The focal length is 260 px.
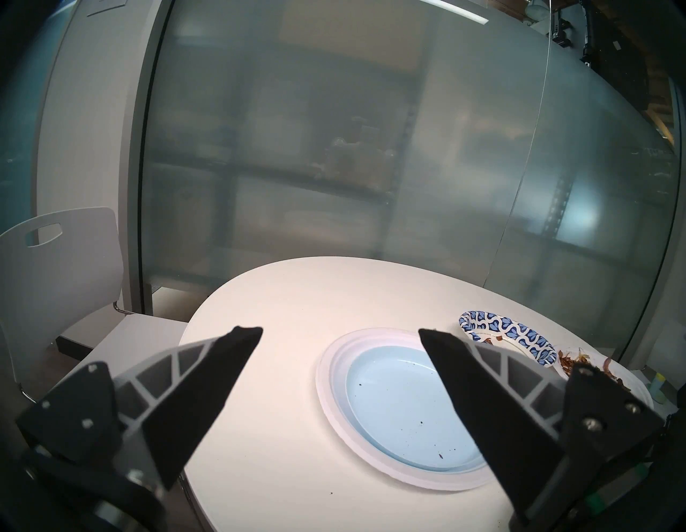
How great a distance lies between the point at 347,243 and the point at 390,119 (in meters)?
0.442

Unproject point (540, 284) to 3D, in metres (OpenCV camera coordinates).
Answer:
(0.871, 0.088, 1.058)

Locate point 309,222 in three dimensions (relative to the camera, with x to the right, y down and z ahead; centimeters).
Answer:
(-11.4, -15.0, 91.9)

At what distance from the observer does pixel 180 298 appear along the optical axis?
3.441 ft

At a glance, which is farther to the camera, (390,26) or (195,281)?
(195,281)

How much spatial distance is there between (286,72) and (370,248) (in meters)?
0.650

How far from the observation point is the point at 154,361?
69 millimetres

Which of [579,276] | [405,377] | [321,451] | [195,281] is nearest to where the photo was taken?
[321,451]

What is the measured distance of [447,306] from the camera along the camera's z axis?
62.7 cm

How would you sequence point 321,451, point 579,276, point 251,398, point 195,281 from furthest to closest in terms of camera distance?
1. point 579,276
2. point 195,281
3. point 251,398
4. point 321,451

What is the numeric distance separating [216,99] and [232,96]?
0.054 meters

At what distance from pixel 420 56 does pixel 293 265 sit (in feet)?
2.566

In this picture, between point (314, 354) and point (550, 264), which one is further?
point (550, 264)

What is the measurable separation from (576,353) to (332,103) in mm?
947

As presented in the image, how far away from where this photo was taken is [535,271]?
40.76 inches

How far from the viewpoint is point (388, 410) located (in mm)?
284

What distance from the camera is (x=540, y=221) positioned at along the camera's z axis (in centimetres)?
96.0

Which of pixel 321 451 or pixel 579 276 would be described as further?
pixel 579 276

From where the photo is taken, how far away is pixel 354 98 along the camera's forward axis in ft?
2.606

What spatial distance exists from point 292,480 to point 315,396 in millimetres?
101

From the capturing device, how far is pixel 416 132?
0.837m

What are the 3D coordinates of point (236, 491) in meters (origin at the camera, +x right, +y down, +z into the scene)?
(-0.084, 0.179, 0.175)

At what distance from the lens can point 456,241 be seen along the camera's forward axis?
0.971 metres
